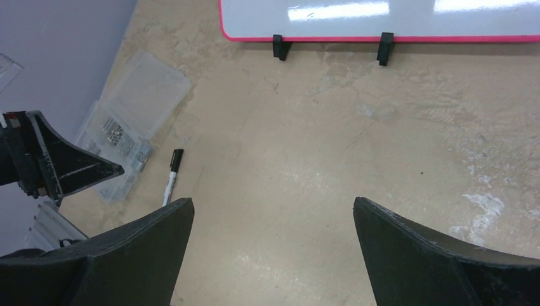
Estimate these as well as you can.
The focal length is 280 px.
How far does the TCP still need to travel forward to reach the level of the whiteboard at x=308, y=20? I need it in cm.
The whiteboard at x=308, y=20: 29.6 centimeters.

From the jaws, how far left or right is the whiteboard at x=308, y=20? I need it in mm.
Estimate: 47 millimeters right.

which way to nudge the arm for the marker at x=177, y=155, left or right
Hmm, left.

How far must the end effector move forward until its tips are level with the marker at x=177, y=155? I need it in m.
Looks like 0.246 meters.

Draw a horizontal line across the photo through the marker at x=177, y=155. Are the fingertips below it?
Yes.

